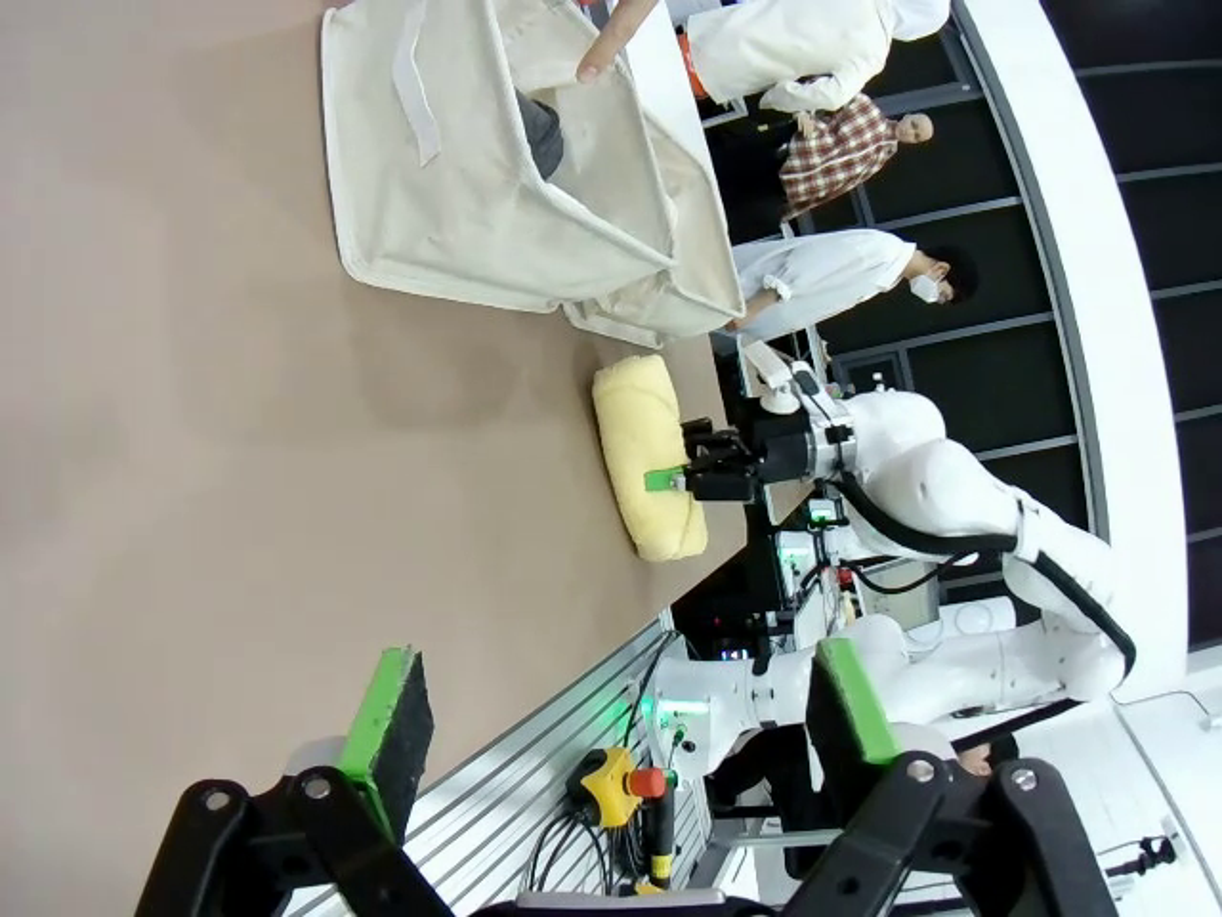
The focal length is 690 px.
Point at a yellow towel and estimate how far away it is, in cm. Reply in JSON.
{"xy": [634, 392], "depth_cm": 68.4}
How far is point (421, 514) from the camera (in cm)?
42.5
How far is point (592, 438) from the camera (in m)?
0.682
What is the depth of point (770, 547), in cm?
203.4
